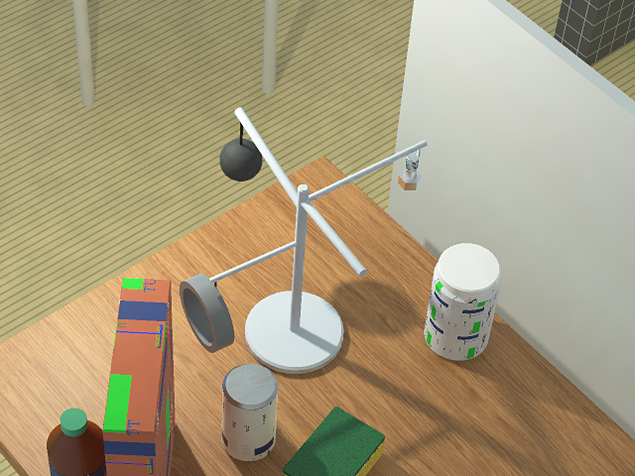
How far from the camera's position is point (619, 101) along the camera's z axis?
2.014 metres

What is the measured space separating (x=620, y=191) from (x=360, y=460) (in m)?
0.486

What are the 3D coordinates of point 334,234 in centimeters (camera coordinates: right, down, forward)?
(2.0, -0.4, 188.1)

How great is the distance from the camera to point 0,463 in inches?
112.46

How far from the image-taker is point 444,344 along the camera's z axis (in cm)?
208.8

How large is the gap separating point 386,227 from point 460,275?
25.7cm

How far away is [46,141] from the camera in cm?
334.8

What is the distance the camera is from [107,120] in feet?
11.136

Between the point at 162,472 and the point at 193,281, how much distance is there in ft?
0.804

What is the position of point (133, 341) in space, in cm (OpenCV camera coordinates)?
(-19.7, 11.1, 175.5)

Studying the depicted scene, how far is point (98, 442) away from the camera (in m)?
1.858

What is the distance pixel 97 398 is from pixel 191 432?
5.09 inches

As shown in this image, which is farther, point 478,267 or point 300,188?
point 478,267

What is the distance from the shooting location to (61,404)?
2040 millimetres

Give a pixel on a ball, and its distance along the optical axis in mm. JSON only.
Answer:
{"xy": [240, 160], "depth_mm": 2017}

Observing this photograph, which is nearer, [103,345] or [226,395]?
[226,395]

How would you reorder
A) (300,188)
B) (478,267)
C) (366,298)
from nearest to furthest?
(300,188) < (478,267) < (366,298)

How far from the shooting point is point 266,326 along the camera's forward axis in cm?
211.5

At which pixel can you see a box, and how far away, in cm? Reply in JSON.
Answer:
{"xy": [141, 383], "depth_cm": 172.1}
